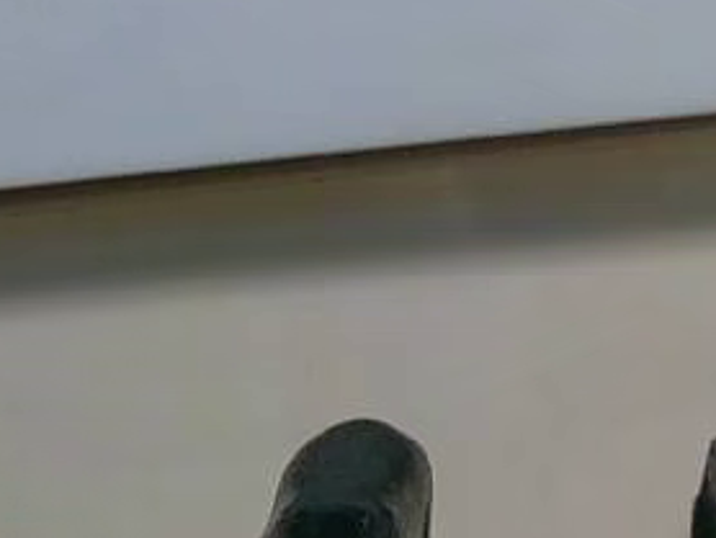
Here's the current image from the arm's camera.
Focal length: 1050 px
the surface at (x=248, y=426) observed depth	0.20m
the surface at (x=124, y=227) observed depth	0.18m
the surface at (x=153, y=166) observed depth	0.16m
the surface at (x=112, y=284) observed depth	0.19m
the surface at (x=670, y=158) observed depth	0.16m
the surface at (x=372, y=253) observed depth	0.18m
